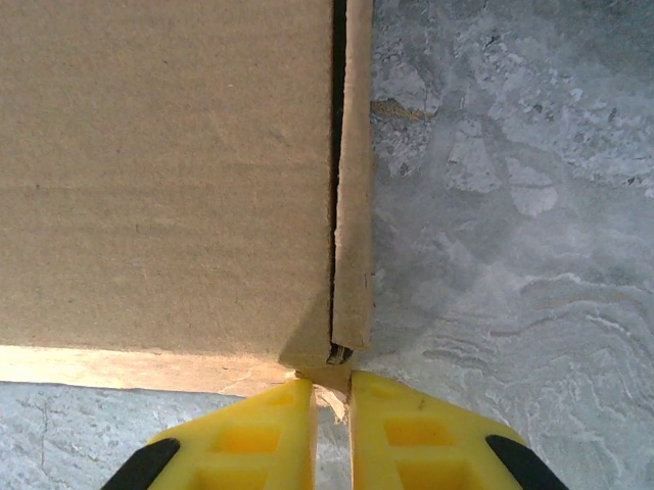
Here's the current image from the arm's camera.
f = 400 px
Looking at the spot at 63,68 and the spot at 402,161, what sits nearer the lens is the spot at 63,68.
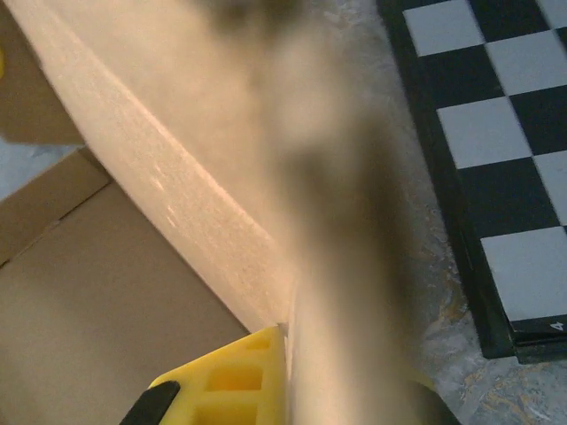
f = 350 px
Looking at the spot at 381,365 and the spot at 438,217, what sits nearer the lens is the spot at 381,365.
